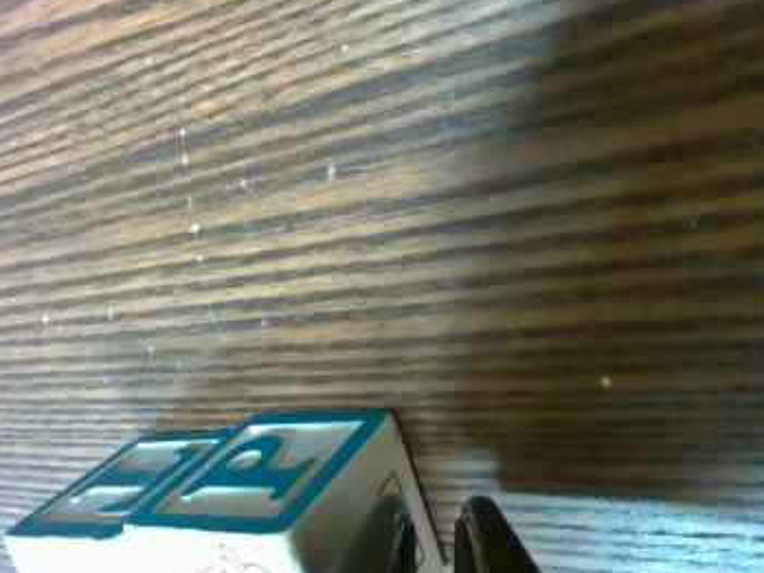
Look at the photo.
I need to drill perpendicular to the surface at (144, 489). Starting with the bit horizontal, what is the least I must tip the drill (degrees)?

1

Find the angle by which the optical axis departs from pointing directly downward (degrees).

36

